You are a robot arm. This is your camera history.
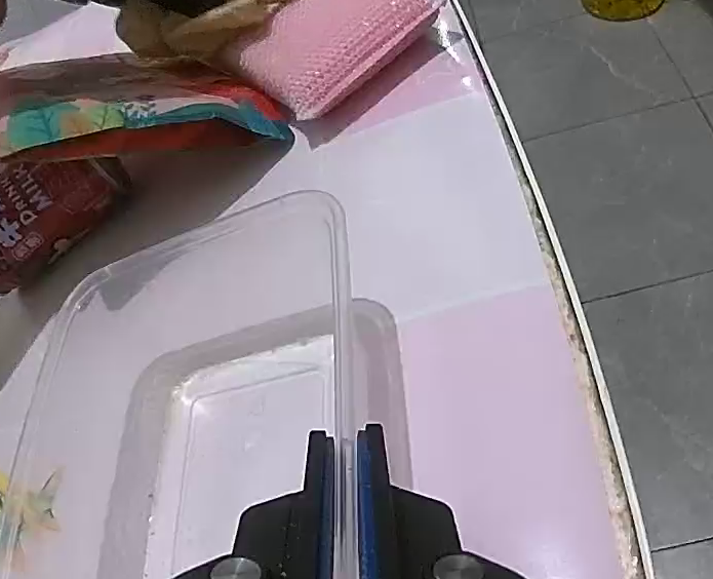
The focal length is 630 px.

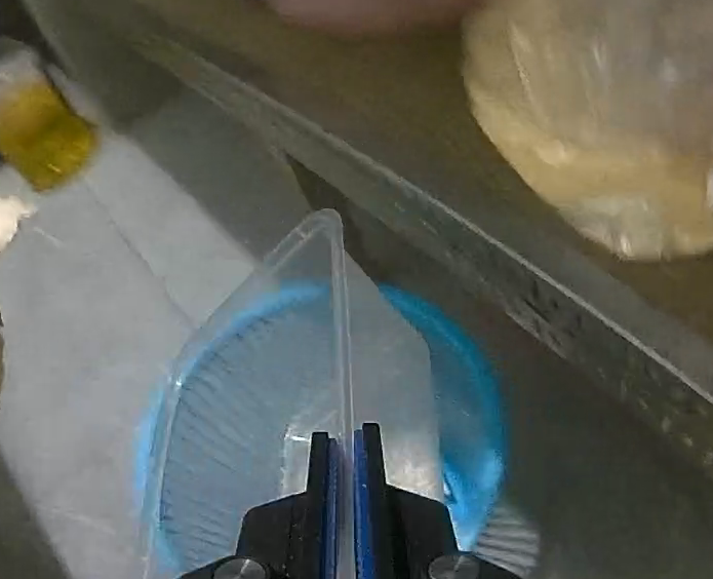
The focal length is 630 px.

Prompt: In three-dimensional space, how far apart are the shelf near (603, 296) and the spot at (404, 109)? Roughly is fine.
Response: About 15cm

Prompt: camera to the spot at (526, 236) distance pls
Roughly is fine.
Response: About 26cm

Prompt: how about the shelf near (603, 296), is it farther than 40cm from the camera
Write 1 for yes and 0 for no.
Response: 0

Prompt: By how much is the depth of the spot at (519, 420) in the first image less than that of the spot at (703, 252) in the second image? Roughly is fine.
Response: 6cm

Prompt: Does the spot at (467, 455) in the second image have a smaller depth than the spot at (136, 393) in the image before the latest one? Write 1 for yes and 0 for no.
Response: 0

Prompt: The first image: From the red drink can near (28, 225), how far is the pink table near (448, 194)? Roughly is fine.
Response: About 20cm

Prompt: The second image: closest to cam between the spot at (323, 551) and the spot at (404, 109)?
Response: The spot at (323, 551)

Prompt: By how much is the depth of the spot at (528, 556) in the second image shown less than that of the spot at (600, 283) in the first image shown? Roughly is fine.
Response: 20cm

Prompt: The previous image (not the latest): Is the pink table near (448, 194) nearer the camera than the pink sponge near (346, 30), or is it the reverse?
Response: The pink table

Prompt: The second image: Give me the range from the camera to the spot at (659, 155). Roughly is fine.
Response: About 21cm

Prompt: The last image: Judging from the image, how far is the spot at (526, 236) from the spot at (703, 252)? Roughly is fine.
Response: About 7cm

